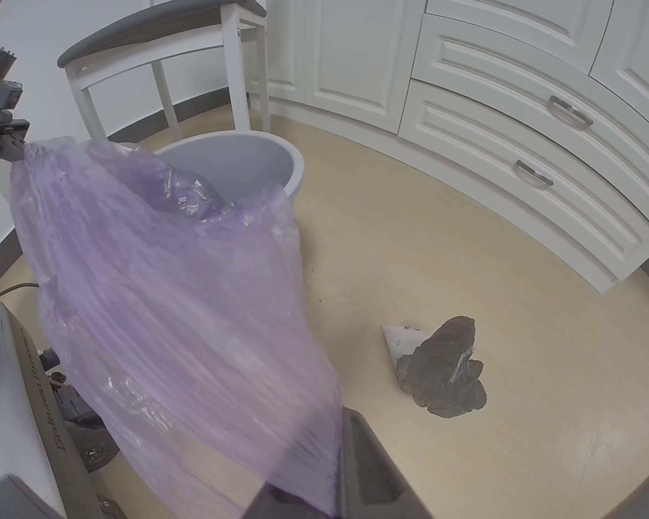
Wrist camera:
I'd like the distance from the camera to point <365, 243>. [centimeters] approx. 49.9 centimeters
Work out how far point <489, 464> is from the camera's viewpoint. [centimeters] approx. 22.6 centimeters
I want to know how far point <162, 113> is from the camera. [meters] approx. 0.913 meters
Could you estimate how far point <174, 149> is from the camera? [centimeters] approx. 27.7 centimeters
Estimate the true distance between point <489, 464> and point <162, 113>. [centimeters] approx. 158.1 centimeters
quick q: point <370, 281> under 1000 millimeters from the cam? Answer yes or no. yes
